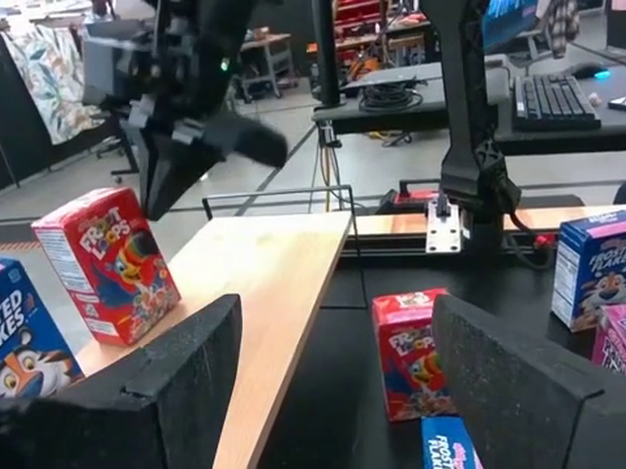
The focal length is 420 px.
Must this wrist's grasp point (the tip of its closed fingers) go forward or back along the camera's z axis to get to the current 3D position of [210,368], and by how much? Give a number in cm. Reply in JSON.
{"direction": "back", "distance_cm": 3.2}

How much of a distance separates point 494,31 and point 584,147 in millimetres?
318

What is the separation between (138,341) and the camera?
0.356 meters

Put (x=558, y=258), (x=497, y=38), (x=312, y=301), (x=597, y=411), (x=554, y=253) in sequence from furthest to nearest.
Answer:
(x=497, y=38) > (x=554, y=253) > (x=558, y=258) > (x=312, y=301) > (x=597, y=411)

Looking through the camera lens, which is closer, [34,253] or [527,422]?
[527,422]

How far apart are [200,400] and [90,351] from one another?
0.336 metres

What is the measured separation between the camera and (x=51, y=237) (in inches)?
12.10

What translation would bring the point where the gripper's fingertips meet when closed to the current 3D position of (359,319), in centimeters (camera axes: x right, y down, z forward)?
(5.4, 9.3, 45.0)

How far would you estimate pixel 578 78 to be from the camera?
1.205 meters

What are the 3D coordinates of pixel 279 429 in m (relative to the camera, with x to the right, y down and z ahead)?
(-0.034, 0.200, 0.430)

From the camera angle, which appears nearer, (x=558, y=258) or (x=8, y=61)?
(x=558, y=258)

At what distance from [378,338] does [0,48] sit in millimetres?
5410

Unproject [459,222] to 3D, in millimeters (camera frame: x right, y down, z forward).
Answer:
(240, -20, 701)

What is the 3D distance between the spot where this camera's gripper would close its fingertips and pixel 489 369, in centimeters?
4.0

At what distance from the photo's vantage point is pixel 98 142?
5.138m

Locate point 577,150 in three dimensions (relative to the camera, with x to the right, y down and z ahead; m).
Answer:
(0.553, -0.176, 0.897)

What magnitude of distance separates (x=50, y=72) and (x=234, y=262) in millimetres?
5286

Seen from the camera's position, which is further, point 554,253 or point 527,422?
point 554,253

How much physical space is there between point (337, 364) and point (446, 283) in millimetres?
205

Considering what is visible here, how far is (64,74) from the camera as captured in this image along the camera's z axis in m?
4.665

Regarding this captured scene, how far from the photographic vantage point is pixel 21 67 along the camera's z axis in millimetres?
4329

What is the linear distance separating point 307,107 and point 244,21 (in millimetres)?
4938

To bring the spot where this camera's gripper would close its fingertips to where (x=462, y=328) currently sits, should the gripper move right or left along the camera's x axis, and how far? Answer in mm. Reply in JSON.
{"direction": "right", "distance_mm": 25}

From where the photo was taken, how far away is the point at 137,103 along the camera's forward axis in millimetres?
335

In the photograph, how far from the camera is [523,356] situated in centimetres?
7.2

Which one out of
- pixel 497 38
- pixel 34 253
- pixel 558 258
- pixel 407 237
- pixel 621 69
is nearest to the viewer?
pixel 558 258

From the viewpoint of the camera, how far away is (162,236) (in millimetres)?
2911
